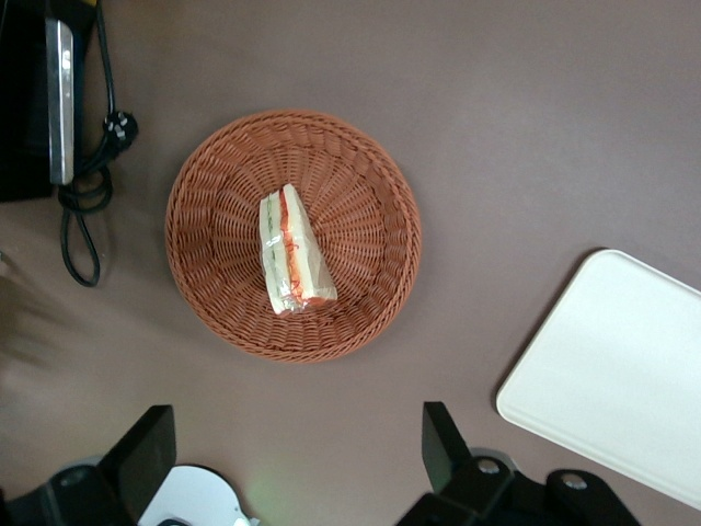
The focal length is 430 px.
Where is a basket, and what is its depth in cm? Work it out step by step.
Pixel: (354, 191)
Opposite edges: (167, 236), (420, 236)
Apparent size = 420 - 167 = 253 px
True size: about 28.9 cm
Distance = focal length * true size / apparent size = 430 * 28.9 / 253 = 49.1 cm
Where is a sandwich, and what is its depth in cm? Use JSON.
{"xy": [298, 278], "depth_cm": 43.0}
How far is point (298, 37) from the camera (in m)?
0.478
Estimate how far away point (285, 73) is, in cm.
48.8
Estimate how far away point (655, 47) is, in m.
0.464
